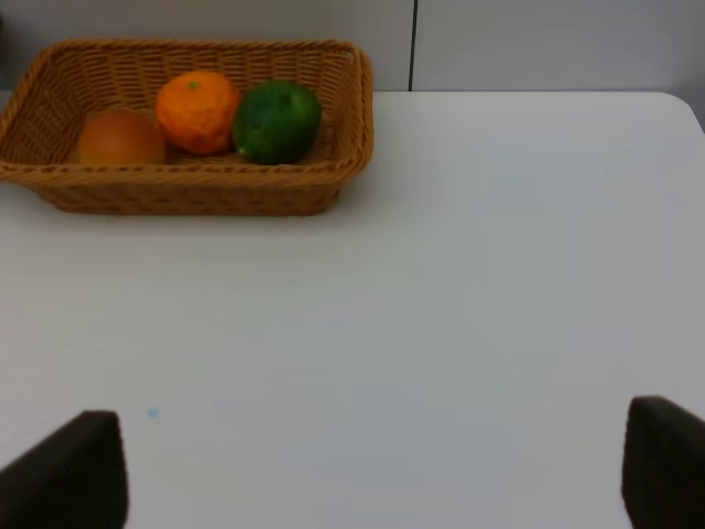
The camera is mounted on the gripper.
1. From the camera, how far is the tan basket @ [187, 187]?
504 mm
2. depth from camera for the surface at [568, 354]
457 mm
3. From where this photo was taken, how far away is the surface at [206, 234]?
536 mm
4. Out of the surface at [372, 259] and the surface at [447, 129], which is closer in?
The surface at [372, 259]
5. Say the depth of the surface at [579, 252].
521 mm
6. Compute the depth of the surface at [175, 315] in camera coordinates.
481 mm
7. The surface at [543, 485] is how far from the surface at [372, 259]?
205 mm
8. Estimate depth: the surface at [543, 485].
395 mm
